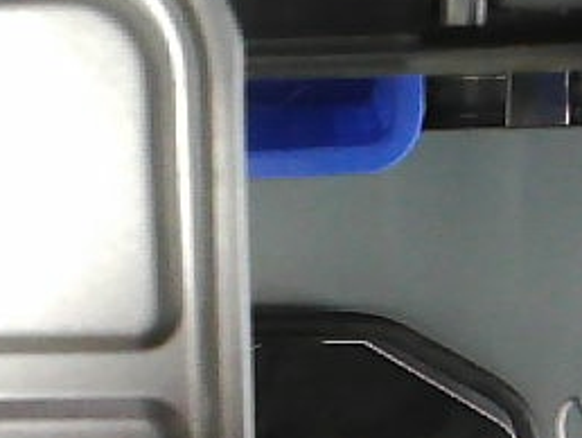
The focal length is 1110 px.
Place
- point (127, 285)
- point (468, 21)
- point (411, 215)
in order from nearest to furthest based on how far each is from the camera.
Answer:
point (127, 285) → point (468, 21) → point (411, 215)

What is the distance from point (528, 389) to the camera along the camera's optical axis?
0.980 meters

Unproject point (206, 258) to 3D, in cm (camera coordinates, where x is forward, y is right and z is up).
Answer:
(12.1, -0.9, -0.4)

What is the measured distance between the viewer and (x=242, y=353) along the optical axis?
124 millimetres

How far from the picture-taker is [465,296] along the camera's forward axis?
95.2cm

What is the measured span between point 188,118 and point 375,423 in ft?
2.597

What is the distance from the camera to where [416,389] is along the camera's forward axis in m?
0.885

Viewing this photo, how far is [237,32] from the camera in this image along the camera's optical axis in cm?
12.2

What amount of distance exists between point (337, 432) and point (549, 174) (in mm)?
288

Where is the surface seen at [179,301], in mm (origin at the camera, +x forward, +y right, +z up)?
(121, -12, -9)

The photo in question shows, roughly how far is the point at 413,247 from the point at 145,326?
33.23 inches

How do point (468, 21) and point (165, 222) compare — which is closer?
point (165, 222)

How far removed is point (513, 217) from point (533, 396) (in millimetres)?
161

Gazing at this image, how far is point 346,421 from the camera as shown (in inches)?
35.14

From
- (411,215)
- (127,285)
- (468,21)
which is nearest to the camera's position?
(127,285)

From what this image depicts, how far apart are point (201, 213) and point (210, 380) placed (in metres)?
0.019

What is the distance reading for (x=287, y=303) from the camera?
0.986m

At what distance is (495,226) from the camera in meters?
0.951

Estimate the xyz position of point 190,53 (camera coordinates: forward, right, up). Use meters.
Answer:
(0.119, -0.011, 0.018)

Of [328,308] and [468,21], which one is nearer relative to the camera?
[468,21]

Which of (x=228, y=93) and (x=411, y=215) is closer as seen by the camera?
(x=228, y=93)

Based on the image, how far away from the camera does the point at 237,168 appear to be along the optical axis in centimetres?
12.3

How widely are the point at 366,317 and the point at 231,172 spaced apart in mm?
846
